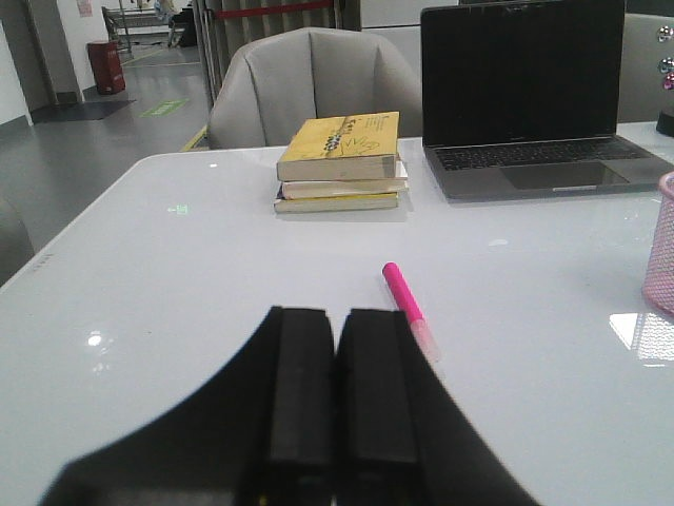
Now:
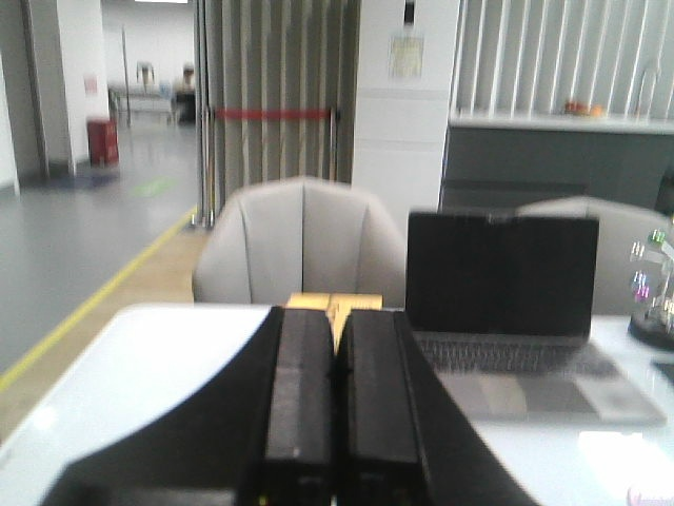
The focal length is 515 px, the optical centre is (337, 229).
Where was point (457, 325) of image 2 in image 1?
[478, 132]
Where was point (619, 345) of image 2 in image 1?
[649, 137]
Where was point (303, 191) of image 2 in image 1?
[310, 38]
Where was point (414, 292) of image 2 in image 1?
[431, 102]
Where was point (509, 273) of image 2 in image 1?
[530, 70]
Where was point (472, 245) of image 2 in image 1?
[490, 42]
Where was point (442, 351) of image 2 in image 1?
[464, 155]
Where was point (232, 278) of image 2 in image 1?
[246, 132]
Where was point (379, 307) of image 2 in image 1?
[396, 115]
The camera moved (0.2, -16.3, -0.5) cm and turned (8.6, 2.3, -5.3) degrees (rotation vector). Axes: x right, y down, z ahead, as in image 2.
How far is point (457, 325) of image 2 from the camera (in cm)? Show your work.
In image 1: (478, 132)
Lens distortion: small
Without the rotation = (478, 132) rotated by (-8.6, -2.3, 5.3) degrees = (459, 223)
Disparity in y = 223 - 325 = -102 px
Pixels from centre = 223 - 229 = -6 px
Depth = (focal length * move down - pixels from centre * move ahead) / disparity = (515 * (-16.3) - (-6) * (-0.5)) / (-102) = (-8394.5 - 3) / (-102) = -8397.5 / (-102) = 82.3 cm
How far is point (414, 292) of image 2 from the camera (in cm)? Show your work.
In image 1: (431, 102)
Lens distortion: small
Without the rotation = (431, 102) rotated by (-8.6, -2.3, 5.3) degrees = (415, 190)
Disparity in y = 190 - 292 = -102 px
Pixels from centre = 190 - 229 = -39 px
Depth = (focal length * move down - pixels from centre * move ahead) / disparity = (515 * (-16.3) - (-39) * (-0.5)) / (-102) = (-8394.5 - 19.5) / (-102) = -8414 / (-102) = 82.5 cm
